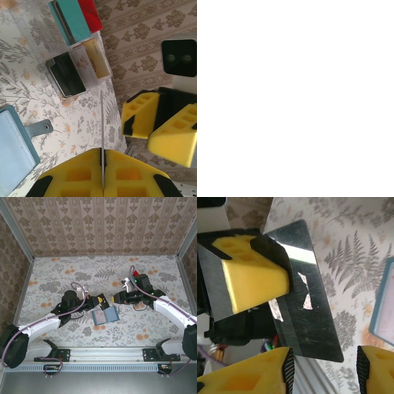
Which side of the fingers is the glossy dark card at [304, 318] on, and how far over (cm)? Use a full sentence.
To be in line with the glossy dark card at [304, 318], the fingertips should slide 1.2 cm to the left.
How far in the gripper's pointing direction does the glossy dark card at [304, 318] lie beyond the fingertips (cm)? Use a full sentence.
For the fingertips to be even with the glossy dark card at [304, 318], the arm must advance 4.1 cm.
